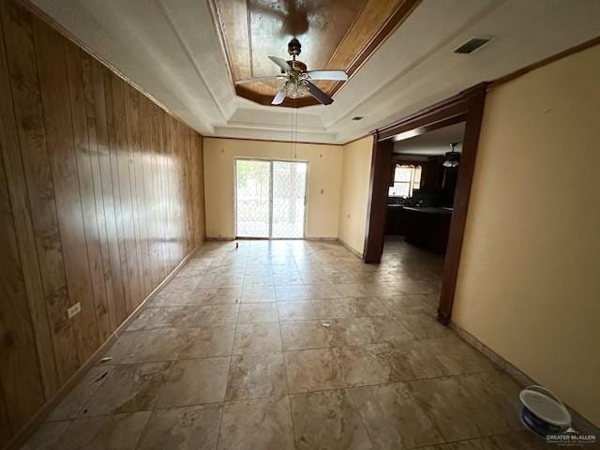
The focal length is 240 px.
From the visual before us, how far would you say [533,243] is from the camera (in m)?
1.72

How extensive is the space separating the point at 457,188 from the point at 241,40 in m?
2.46

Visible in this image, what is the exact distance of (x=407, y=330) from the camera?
240cm

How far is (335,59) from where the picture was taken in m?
2.35

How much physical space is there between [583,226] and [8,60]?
331 centimetres

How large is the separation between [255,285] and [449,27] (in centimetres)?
315

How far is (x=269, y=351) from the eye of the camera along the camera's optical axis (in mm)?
2033

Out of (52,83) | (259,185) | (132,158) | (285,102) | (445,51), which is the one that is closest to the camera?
(52,83)

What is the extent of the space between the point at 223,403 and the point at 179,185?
3.16 meters

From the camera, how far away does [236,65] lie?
2.56 m

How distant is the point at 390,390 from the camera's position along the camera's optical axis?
1691 millimetres

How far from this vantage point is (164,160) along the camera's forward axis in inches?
124

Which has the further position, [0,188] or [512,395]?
[512,395]

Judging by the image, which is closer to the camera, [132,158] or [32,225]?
[32,225]

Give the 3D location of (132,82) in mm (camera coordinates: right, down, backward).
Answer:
(-1601, -1359, -2260)

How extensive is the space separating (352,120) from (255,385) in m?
3.66

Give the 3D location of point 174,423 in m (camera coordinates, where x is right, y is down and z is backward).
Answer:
(-0.74, 1.18, -1.40)

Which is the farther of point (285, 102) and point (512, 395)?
point (285, 102)

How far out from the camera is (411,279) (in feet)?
12.0

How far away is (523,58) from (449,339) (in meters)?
2.35

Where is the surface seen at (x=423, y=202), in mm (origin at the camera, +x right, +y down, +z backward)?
(3404, -634, -6523)

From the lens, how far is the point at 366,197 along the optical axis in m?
4.52

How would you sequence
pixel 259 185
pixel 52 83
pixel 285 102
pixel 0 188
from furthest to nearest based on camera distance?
pixel 259 185 → pixel 285 102 → pixel 52 83 → pixel 0 188
